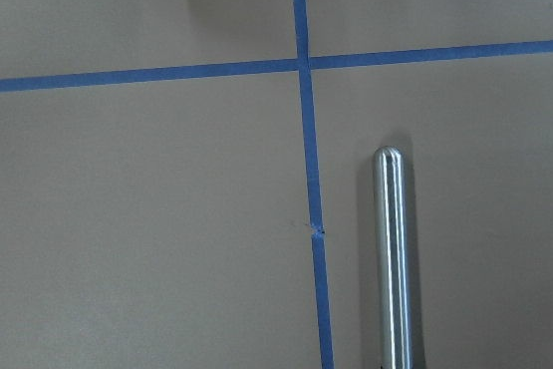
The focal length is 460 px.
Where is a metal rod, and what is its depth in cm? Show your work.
Position in the image: (389, 159)
Endpoints: (378, 258), (407, 257)
Apparent size = √((407 - 378)² + (258 - 257)²) = 29 px
Physical size ≈ 2.3 cm
Distance = focal length × physical size / apparent size = 460 × 2.3 / 29 = 36.5 cm
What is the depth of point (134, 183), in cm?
36.9
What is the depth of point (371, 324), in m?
0.380
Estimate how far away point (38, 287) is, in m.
0.368
